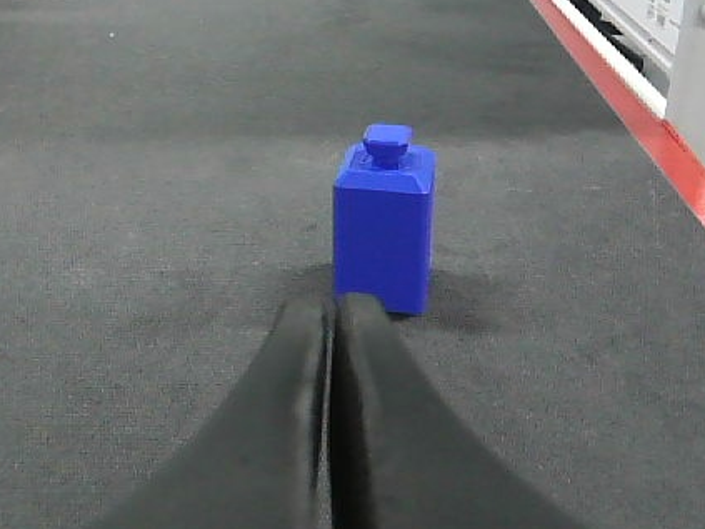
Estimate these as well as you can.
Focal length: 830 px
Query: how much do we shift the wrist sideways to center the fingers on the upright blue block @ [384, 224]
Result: 0.028 meters to the right.
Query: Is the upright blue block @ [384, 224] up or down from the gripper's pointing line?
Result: Down.
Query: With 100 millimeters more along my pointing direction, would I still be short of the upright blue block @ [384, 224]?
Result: Yes.
